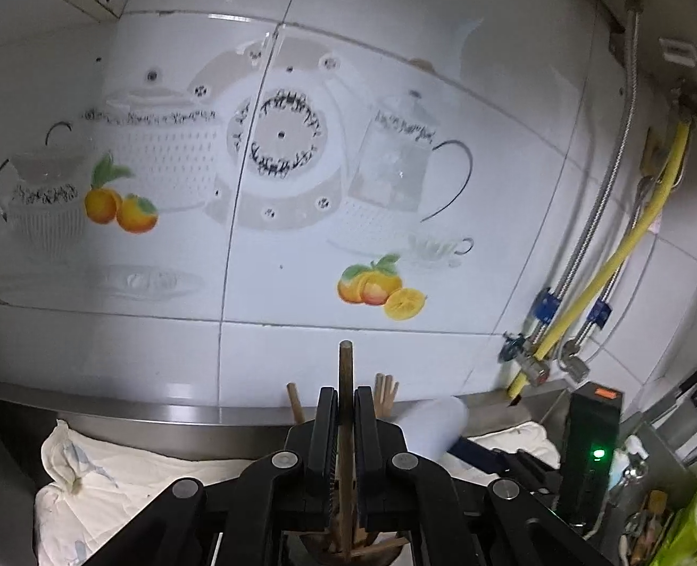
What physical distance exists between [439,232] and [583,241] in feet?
0.648

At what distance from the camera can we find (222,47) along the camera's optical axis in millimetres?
173

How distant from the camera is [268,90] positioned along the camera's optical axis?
0.201 meters

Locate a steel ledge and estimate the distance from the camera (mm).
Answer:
(135,412), 267 mm

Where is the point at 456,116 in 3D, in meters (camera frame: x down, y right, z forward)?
(-0.148, 0.093, 0.251)

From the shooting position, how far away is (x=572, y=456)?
0.110m

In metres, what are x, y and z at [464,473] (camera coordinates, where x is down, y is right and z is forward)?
(0.285, 0.177, 0.413)

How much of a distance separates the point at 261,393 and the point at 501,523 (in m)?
0.311

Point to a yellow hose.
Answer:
[630, 244]

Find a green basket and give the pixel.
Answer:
(689, 563)

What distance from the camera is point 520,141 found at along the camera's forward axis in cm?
28.0

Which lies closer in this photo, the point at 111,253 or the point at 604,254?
the point at 111,253

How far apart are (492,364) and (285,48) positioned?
1.509ft

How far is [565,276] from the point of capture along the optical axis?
0.346m

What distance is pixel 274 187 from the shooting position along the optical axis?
23.7 centimetres

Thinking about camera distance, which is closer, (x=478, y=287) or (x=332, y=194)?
(x=332, y=194)

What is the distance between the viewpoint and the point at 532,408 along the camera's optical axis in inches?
20.54

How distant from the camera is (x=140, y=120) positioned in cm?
17.8

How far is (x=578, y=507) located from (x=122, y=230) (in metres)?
0.339

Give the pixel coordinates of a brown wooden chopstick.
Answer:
(347, 361)

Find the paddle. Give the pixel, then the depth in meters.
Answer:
(433,428), 0.220 meters

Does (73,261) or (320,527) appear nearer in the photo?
(320,527)
